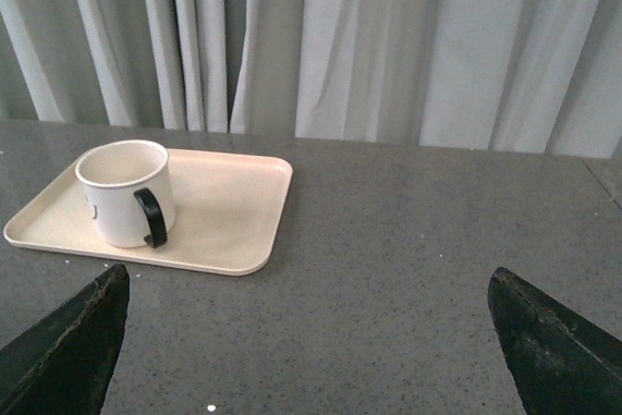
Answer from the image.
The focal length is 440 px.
Q1. right shift needed to reach the mug? True or false?
A1. false

Q2. Along the tool's pointing axis, how far past the tip is the mug? Reply in plain English.
A2. It's 276 mm.

